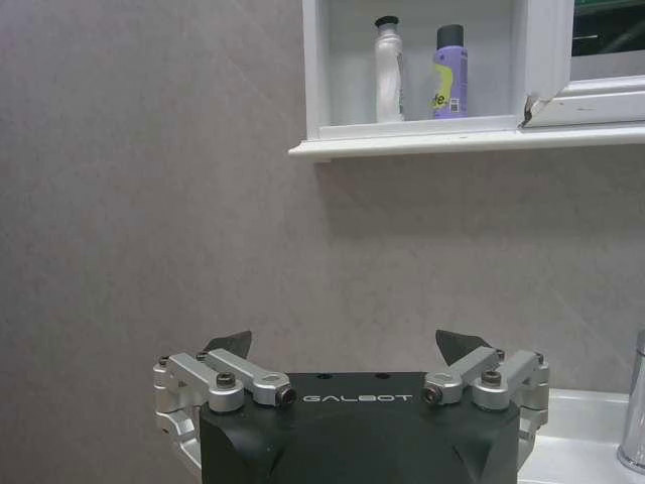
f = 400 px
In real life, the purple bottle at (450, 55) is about 12.0 cm long.
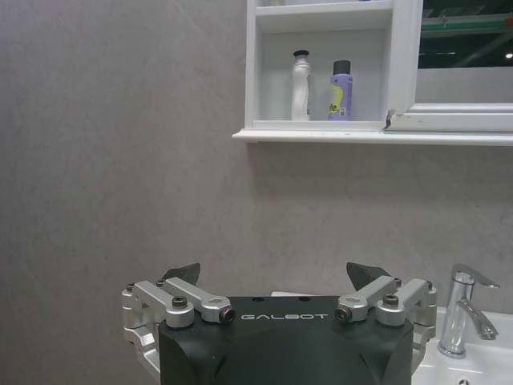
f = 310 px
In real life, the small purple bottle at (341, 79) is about 11.8 cm long.
